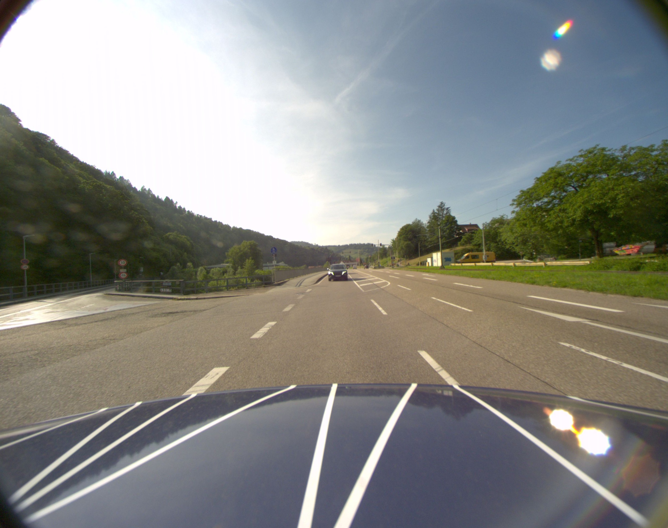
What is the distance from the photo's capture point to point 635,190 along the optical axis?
778 inches

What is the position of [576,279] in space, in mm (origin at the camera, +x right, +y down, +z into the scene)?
(10212, 559, 9948)

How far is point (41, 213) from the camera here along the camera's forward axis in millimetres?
50212

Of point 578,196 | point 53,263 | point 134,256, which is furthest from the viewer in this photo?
point 134,256

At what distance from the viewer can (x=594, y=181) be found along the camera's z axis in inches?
893

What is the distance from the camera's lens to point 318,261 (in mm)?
56014

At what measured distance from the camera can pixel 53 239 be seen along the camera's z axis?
5379 centimetres

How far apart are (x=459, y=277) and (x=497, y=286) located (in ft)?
17.0

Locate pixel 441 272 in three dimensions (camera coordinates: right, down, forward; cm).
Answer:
(1005, 58, 2212)

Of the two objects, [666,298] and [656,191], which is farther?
[656,191]

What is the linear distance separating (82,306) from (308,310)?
14.8 m

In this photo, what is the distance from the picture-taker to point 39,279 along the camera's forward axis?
152ft

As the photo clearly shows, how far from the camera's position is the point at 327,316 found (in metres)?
7.56

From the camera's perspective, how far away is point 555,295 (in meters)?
8.22

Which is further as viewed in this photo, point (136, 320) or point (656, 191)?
point (656, 191)

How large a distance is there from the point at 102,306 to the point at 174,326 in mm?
10261

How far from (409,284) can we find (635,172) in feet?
91.0

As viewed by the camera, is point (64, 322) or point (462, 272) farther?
point (462, 272)

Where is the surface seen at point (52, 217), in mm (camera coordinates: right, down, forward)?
(-64404, -11226, 53414)

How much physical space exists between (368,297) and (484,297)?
4.23m

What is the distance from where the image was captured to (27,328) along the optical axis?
8274mm

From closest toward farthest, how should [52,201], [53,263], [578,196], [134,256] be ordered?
[578,196] → [53,263] → [52,201] → [134,256]

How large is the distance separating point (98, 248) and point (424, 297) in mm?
88842
